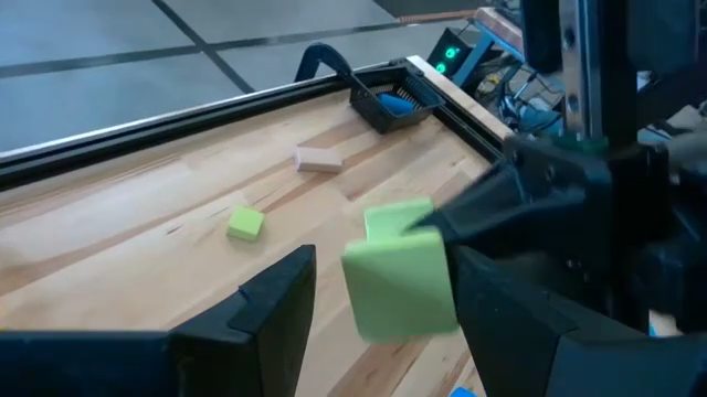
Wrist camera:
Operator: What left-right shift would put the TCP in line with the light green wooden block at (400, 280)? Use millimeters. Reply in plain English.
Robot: The side offset from the fingertips to the light green wooden block at (400, 280) works out to 3mm to the right.
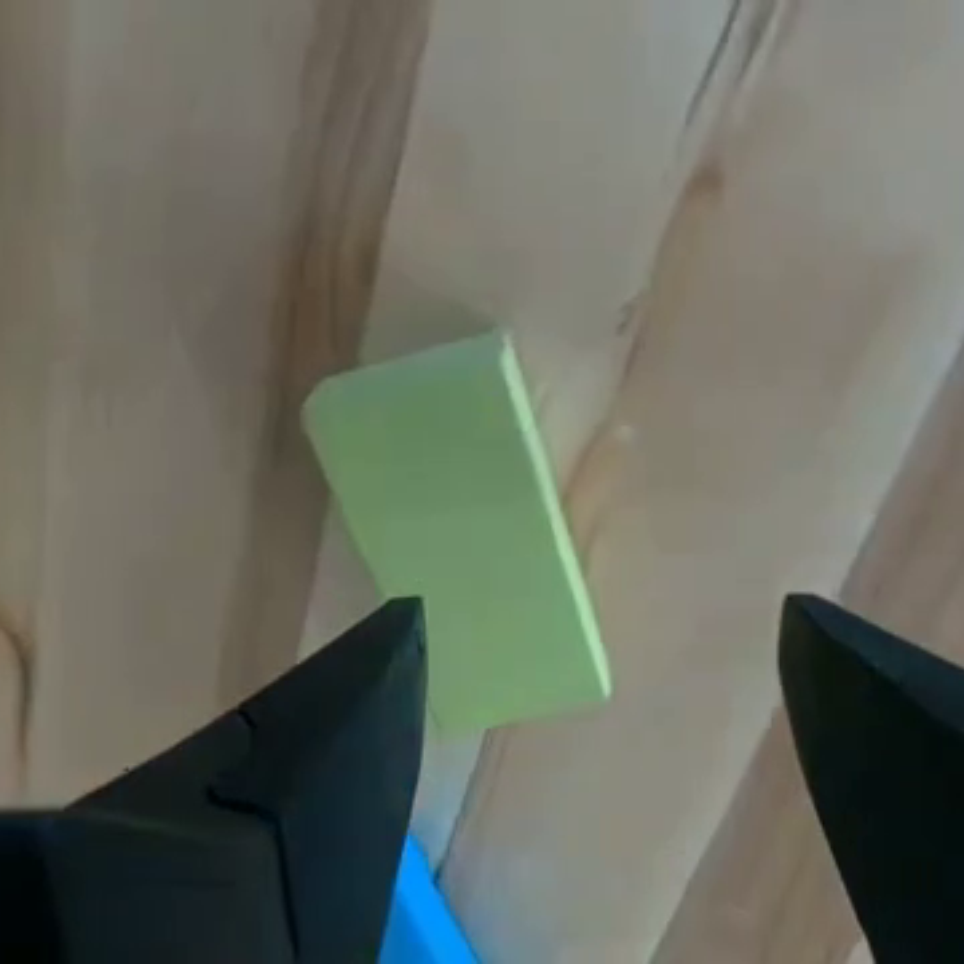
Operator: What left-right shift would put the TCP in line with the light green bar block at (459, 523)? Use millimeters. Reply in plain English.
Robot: The side offset from the fingertips to the light green bar block at (459, 523) works out to 21mm to the left.
